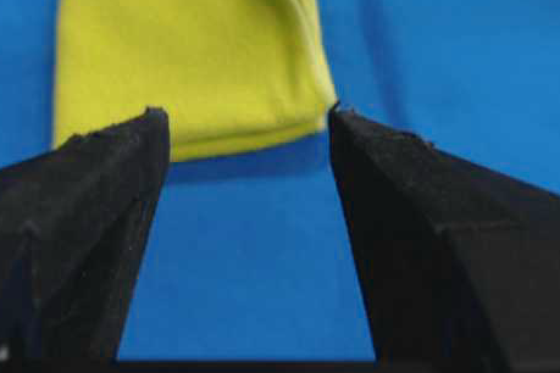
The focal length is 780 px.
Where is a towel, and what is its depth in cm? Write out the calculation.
Position in the image: (195, 24)
Edge pixels: (56, 59), (316, 9)
Apparent span = √((316 - 56)² + (59 - 9)²) = 265 px
True span ≈ 14.4 cm
Depth = focal length · true span / apparent span = 780 · 14.4 / 265 = 42.4 cm
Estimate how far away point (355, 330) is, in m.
0.345
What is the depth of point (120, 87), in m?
0.413
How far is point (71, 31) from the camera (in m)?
0.430
